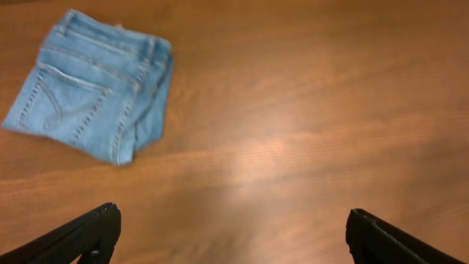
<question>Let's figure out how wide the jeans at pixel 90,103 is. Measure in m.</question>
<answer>Looks like 0.233 metres.</answer>
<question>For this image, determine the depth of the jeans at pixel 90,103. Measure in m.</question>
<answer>0.402 metres.</answer>
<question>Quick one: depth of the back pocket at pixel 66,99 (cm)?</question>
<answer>Its depth is about 40.9 centimetres.</answer>
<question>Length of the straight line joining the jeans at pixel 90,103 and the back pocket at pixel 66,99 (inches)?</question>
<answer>Just about 1.9 inches.</answer>
